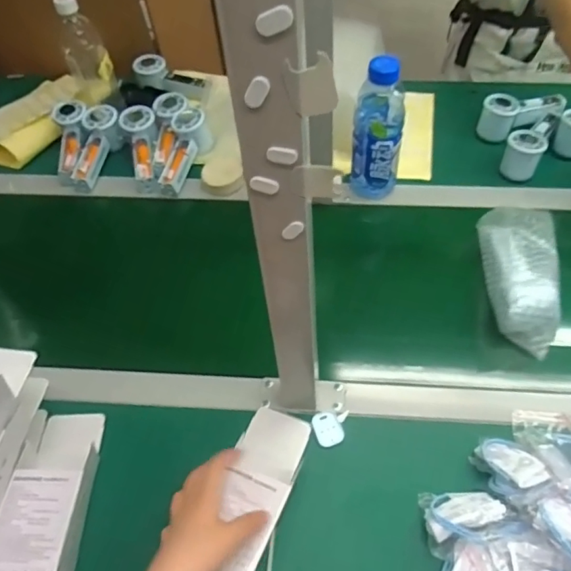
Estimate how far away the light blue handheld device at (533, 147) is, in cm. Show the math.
Edge pixels: (549, 113), (514, 182)
True size ≈ 12.4 cm
Size in pixels = √((549 - 514)² + (182 - 113)²) = 77 px
Focal length ≈ 520 px
Distance = focal length · true size / size in pixels = 520 · 12.4 / 77 = 83.7 cm
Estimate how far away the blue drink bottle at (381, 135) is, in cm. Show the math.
Edge pixels: (387, 54), (366, 198)
True size ≈ 21.2 cm
Size in pixels = √((387 - 366)² + (198 - 54)²) = 146 px
Distance = focal length · true size / size in pixels = 520 · 21.2 / 146 = 75.5 cm
